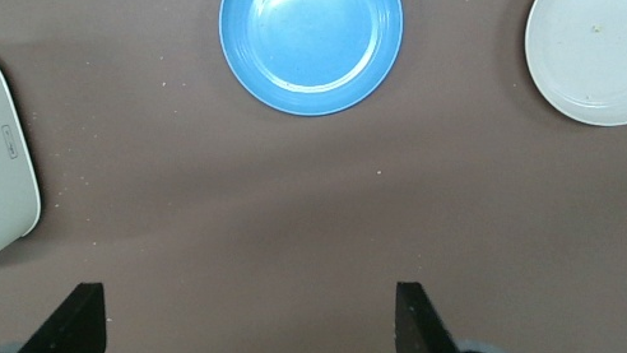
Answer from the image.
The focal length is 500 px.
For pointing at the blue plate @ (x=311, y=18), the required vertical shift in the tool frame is up.
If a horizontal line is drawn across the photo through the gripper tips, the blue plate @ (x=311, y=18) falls above it.
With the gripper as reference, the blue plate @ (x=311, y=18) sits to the right.
